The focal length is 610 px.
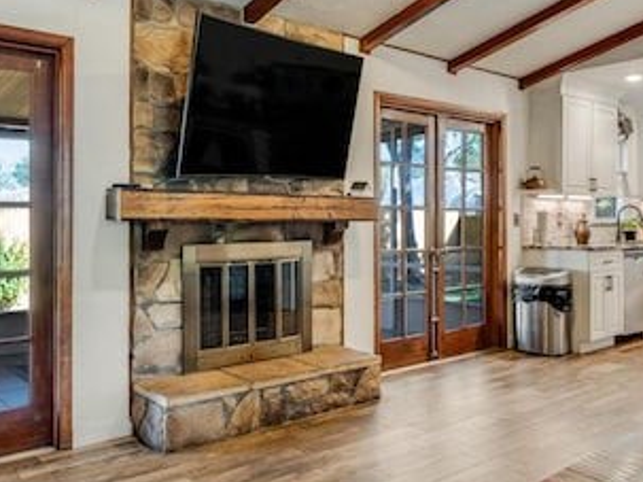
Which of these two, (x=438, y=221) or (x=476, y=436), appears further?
(x=438, y=221)

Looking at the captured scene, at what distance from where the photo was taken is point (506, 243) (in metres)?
5.90

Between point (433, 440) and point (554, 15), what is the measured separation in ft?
10.8

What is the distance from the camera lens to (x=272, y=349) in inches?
163

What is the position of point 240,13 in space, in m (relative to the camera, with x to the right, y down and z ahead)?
(-0.53, -1.49, 3.91)

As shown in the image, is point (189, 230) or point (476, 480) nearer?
point (476, 480)

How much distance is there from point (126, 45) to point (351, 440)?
2.54 meters

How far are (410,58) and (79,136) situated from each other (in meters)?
2.88

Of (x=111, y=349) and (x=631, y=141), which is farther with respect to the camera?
(x=631, y=141)

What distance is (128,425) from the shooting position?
3.46 meters

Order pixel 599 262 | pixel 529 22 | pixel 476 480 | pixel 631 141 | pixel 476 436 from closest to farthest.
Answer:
pixel 476 480, pixel 476 436, pixel 529 22, pixel 599 262, pixel 631 141

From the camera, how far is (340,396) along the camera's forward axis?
399cm

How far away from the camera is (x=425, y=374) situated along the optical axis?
16.2 ft

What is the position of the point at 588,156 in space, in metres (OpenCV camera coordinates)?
(2.64, -0.85, 6.21)

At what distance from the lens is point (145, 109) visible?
11.3ft

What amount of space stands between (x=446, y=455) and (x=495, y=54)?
348 cm

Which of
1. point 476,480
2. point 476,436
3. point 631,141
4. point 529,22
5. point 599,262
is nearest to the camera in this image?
point 476,480

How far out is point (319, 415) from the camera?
12.6ft

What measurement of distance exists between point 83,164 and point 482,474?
2.56 meters

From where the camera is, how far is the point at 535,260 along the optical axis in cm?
606

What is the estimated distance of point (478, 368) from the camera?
5.19 meters

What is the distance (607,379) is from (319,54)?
3280mm

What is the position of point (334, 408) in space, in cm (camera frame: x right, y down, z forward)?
(7, 105, 395)
